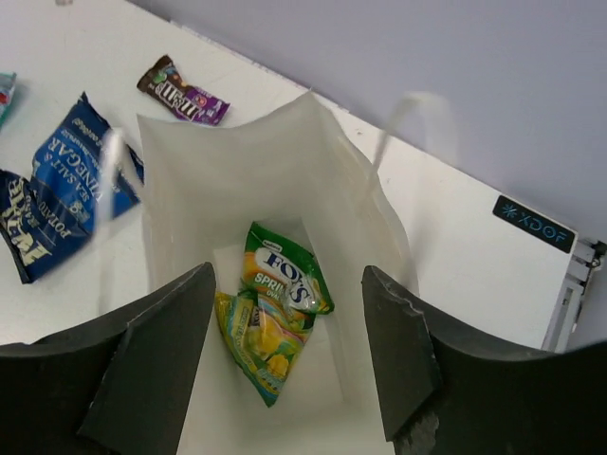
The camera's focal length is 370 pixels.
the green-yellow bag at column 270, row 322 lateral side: left
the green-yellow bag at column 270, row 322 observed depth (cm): 39
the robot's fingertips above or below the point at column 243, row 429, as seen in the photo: above
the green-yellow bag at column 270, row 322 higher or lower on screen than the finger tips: lower
